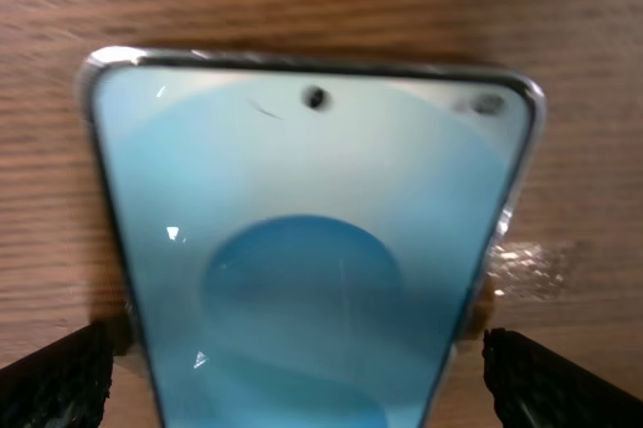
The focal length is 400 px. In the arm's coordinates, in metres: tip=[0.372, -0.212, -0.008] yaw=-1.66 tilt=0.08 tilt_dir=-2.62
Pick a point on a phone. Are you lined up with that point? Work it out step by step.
Phone: at (312, 178)
Where the gripper would land: (302, 348)
Error right in the image ≈ 0.002 m
Error up in the image ≈ 0.046 m
Image right, in the arm's axes = (cos(yaw), sin(yaw)) = (cos(-1.66), sin(-1.66)) = (-0.089, -0.996)
Image up, in the arm's axes = (-sin(yaw), cos(yaw)) = (0.996, -0.089)
Move = error right * image right + error up * image up = 0.002 * (-0.089, -0.996) + 0.046 * (0.996, -0.089) = (0.046, -0.006) m
Target = tip + move = (0.372, -0.212) + (0.046, -0.006) = (0.418, -0.218) m
Distance to move = sqrt(0.046^2 + (-0.006)^2) = 0.046 m
Lined up (within 0.02 m)? 0.046 >= 0.02, so no
